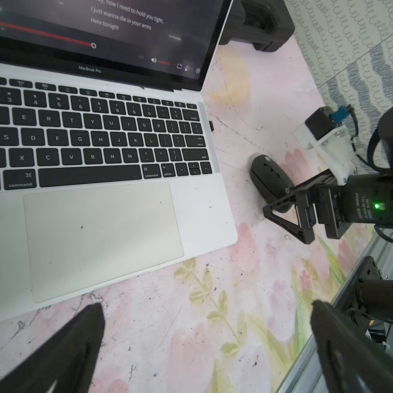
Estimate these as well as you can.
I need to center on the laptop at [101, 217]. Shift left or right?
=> Left.
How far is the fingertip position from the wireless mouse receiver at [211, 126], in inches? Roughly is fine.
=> 11 in.
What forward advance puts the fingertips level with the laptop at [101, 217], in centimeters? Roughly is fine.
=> 12 cm.
